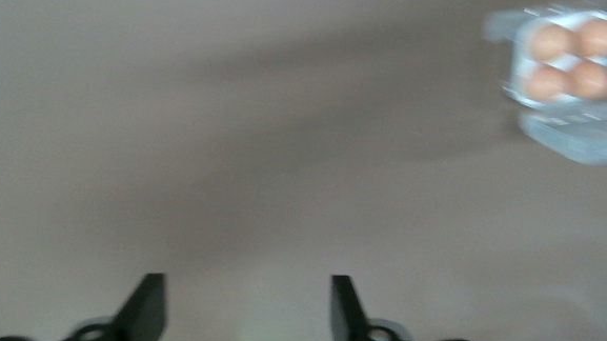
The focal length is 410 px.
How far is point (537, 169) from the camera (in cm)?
53.4
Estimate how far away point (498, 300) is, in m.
0.620
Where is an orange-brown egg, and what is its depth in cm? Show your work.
Location: (591, 34)
Edge pixels: (591, 18), (591, 56)
Span in pixels = 56 - 18 = 38 px
True span ≈ 4.0 cm
Distance from the camera = focal length × true span / span in pixels = 410 × 4.0 / 38 = 43.2 cm
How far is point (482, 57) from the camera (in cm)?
47.1
